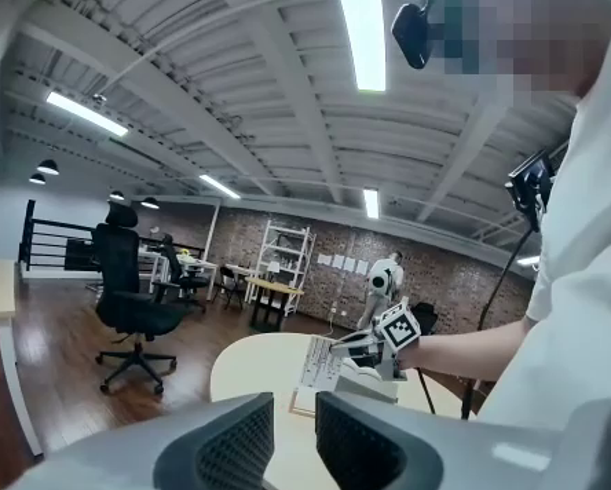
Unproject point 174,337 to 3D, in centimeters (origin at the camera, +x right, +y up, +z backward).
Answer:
(-140.4, -95.1, -181.2)

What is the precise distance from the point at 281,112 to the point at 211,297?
11.188ft

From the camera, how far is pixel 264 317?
3376mm

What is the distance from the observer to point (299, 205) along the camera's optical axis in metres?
4.713

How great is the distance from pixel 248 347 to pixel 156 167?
520.5 cm

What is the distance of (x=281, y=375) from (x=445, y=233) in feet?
13.802

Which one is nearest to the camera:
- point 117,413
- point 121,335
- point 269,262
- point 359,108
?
point 117,413

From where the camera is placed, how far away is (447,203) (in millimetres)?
3238

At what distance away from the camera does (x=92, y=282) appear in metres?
2.434

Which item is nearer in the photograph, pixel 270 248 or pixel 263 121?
pixel 263 121

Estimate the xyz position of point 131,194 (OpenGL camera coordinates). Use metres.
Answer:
(-5.254, 1.785, -5.256)

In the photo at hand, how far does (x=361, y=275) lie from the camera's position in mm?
4159

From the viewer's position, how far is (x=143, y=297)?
0.994 m

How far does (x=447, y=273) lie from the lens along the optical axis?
12.152 ft

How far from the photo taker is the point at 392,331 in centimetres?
38.8

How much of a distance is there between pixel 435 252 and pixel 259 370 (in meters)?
4.264

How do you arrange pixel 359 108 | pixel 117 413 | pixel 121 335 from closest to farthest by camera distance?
1. pixel 117 413
2. pixel 121 335
3. pixel 359 108

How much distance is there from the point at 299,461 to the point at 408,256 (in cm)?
426.2

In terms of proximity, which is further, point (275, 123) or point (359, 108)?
point (275, 123)

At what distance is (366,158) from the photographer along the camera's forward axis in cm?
291.6

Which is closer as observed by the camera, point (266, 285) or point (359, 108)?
point (359, 108)

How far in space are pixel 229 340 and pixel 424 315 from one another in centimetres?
302.3

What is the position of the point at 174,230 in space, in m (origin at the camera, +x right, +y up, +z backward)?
(-3.879, 0.555, -5.587)
